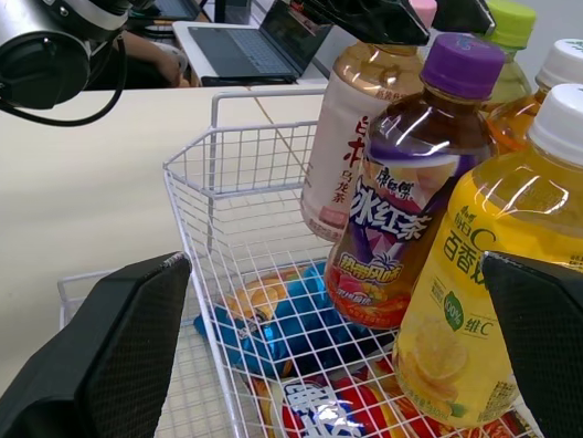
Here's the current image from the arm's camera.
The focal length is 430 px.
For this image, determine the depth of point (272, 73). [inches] 43.5 in
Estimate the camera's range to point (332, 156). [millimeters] 271 mm
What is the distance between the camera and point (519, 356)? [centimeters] 8.5 cm
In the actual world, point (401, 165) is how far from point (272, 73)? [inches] 38.8 in
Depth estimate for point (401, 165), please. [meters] 0.186 m
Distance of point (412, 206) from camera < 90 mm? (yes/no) no
